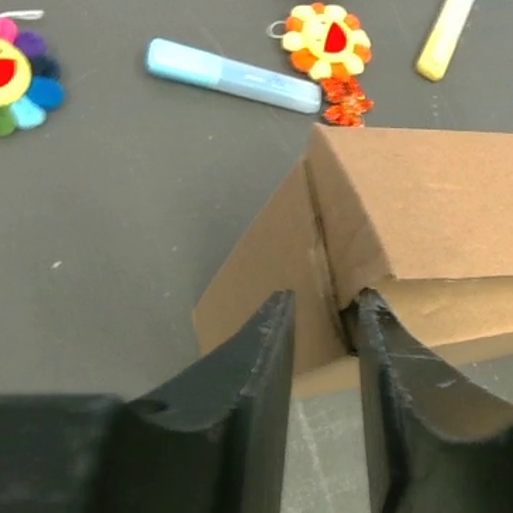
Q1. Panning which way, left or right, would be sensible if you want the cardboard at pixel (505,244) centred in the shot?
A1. Right.

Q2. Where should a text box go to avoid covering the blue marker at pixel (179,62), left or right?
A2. Right.

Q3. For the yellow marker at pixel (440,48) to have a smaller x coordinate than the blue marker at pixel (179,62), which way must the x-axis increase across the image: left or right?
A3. Left.

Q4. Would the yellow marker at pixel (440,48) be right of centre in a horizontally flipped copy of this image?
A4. No.

